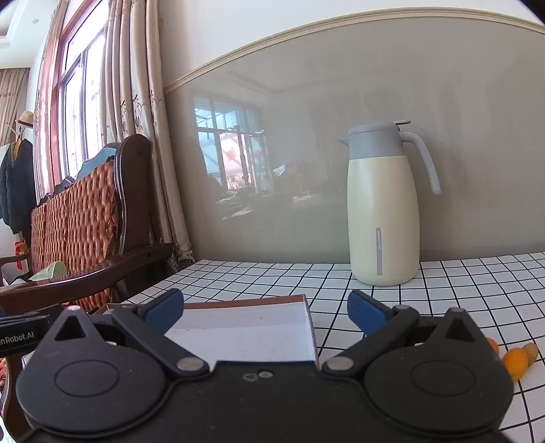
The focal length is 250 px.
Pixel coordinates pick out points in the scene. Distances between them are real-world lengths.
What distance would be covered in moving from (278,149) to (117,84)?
654 millimetres

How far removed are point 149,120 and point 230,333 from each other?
26.13 inches

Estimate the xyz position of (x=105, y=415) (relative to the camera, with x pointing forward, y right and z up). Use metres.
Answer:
(0.033, -0.033, -0.037)

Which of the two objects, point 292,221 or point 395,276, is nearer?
point 395,276

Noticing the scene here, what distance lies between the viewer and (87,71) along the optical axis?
1104 millimetres

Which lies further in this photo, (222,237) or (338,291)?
(222,237)

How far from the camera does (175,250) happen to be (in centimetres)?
74.1

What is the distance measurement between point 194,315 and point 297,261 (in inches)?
12.86

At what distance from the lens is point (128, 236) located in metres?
0.623

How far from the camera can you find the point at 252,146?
23.79 inches

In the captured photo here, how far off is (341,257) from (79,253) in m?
0.846

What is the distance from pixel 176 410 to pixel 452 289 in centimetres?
43.0

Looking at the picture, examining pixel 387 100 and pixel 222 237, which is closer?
pixel 387 100

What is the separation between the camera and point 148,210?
0.688m

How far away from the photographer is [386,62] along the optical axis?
410 millimetres

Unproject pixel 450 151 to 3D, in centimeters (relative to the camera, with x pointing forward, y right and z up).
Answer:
(39.9, 37.2, 16.4)

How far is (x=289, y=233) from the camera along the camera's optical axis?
0.613 meters

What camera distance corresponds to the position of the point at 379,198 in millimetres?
371

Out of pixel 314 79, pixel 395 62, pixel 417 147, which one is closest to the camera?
pixel 417 147

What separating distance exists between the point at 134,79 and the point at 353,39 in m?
0.677

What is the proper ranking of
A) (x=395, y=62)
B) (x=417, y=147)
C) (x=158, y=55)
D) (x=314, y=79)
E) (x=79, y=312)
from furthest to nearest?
(x=158, y=55) → (x=314, y=79) → (x=395, y=62) → (x=417, y=147) → (x=79, y=312)

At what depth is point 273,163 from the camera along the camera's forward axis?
1.936ft

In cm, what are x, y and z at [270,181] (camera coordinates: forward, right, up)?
(60.5, 0.8, 12.3)
